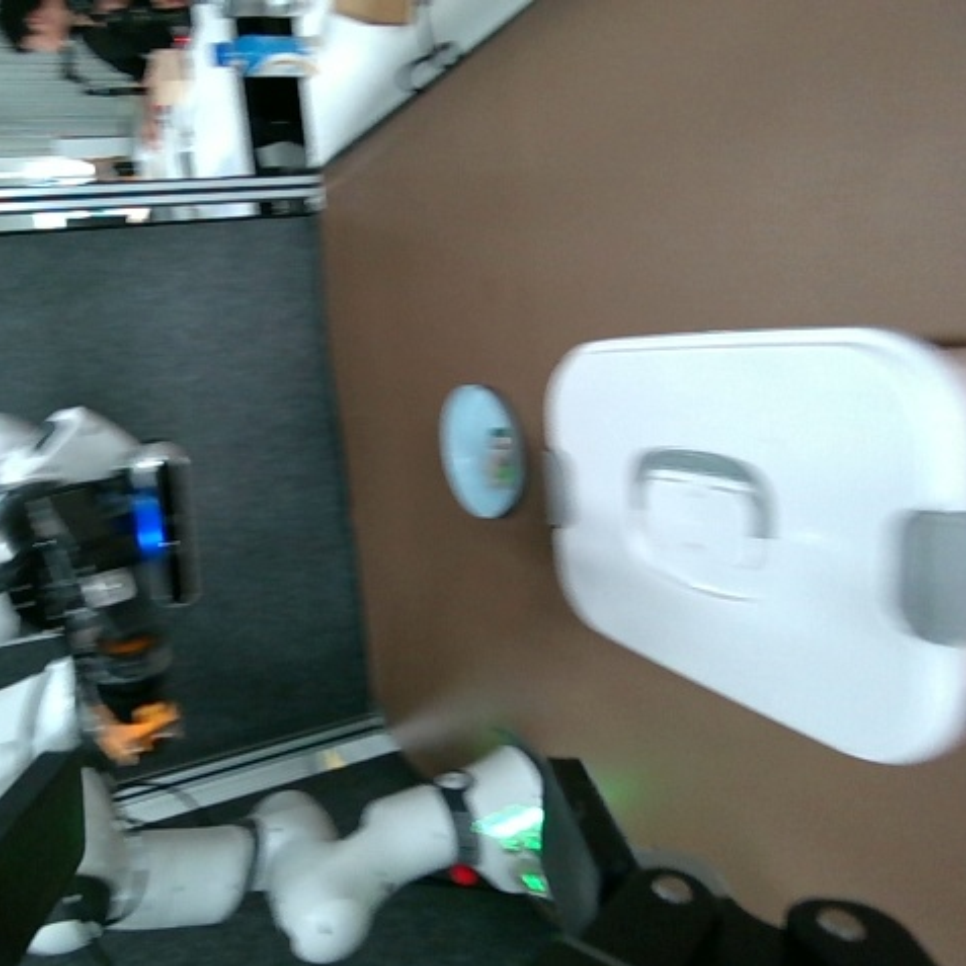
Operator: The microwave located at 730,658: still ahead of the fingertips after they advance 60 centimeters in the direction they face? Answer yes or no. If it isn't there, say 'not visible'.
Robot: not visible
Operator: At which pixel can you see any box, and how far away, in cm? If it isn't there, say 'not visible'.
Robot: 774,539, 46.1 centimeters
